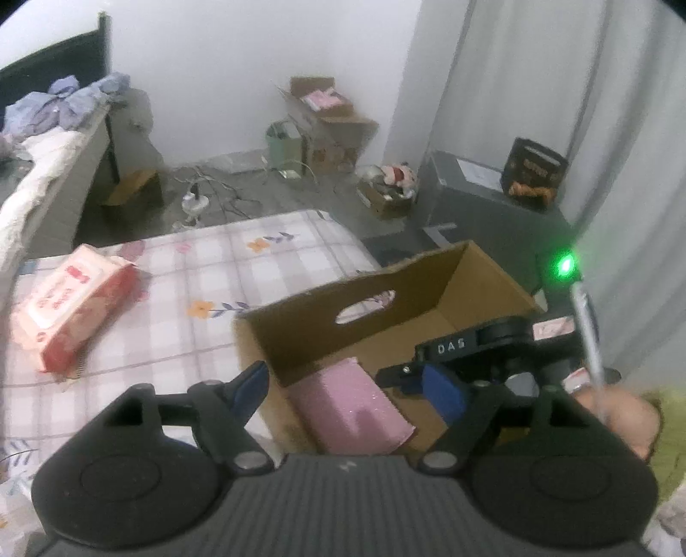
how far is it the point at column 477, row 234 to the point at column 467, row 64
Report lengths in cm. Round it. Spell it out.
Eighty-seven centimetres

Is the gap between the camera and the point at column 477, row 234 smaller than 60 centimetres?
Nope

camera to the point at column 175, row 42 distance pls
Report lengths in cm. Round it. Spell it out.
One hundred one centimetres

How far does the camera sit from the point at column 148, row 236? Report lengths in cm. Round it. Spell it out.
One hundred eight centimetres

